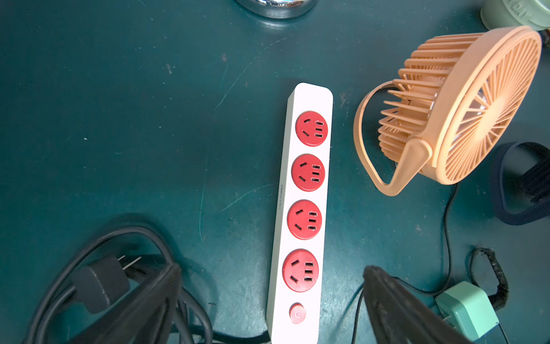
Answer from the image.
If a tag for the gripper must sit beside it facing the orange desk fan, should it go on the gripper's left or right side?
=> right
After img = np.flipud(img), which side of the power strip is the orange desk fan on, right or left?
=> right
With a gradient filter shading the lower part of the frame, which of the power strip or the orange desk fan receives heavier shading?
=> the power strip
